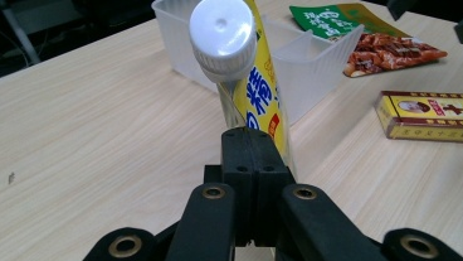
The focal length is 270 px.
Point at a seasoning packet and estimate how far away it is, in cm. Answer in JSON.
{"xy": [389, 51], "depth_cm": 41.0}
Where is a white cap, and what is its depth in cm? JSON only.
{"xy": [222, 20], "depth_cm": 10.0}
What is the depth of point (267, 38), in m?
0.406
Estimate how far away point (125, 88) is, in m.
0.379
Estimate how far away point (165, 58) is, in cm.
43.1
